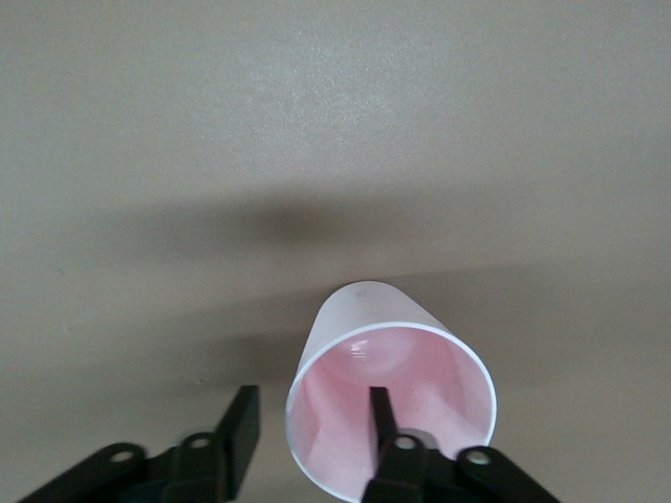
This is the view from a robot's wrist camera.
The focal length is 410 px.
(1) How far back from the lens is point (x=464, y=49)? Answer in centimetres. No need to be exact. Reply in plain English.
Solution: Along the camera's viewing axis, point (x=464, y=49) is 19 cm out.
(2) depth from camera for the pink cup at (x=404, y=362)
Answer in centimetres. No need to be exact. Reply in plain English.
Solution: The distance between the lens and the pink cup at (x=404, y=362) is 22 cm.
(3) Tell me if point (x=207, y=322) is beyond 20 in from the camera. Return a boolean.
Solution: False
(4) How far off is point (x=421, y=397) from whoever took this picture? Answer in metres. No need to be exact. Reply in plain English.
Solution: From the lens, point (x=421, y=397) is about 0.19 m away.
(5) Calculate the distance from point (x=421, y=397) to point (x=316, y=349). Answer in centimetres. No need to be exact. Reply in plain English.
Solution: The distance separating point (x=421, y=397) and point (x=316, y=349) is roughly 8 cm.
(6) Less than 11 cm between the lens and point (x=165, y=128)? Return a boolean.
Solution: False
